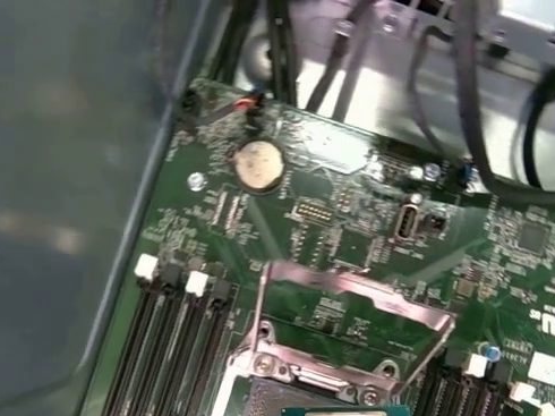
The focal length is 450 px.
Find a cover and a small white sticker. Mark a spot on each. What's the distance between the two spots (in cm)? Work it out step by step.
Cover: at (340, 281), depth ≈ 19.3 cm
Small white sticker: at (545, 367), depth ≈ 19.6 cm
Difference in the image plane ≈ 9.8 cm
Depth difference = 19.6 - 19.3 = 0.3 cm
Straight-line distance = √(difference in the image plane² + depth difference²) = √(9.8² + 0.3²) = 9.8 cm
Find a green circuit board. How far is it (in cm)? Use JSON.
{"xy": [334, 228], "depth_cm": 19.3}
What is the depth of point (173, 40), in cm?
16.8
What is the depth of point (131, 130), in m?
0.161
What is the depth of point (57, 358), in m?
0.159
